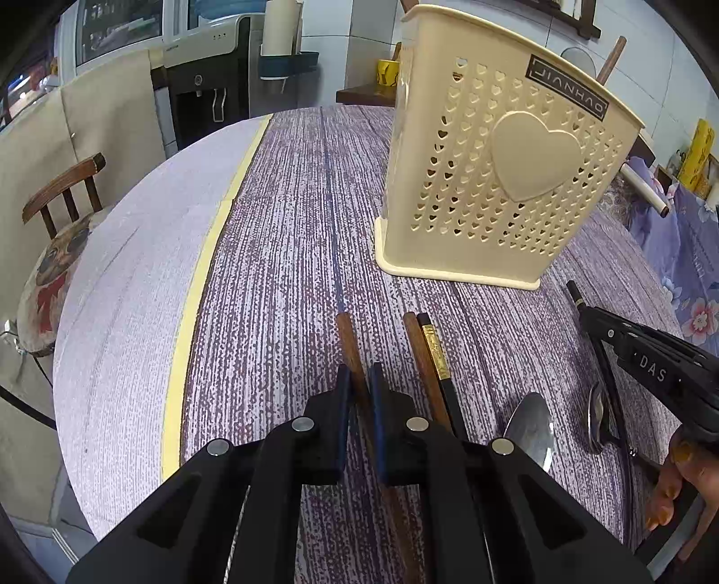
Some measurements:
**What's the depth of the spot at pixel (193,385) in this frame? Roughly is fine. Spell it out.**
Twelve centimetres.

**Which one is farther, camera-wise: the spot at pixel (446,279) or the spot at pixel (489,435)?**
The spot at pixel (446,279).

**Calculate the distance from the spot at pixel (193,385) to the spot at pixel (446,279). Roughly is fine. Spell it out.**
Sixteen centimetres.

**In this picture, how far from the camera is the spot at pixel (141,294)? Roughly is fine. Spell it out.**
Fourteen centimetres.

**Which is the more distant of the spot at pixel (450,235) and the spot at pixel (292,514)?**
The spot at pixel (450,235).

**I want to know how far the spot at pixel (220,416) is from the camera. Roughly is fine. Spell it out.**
Eleven centimetres.

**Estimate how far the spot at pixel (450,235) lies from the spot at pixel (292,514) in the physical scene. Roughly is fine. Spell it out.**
Fifteen centimetres.

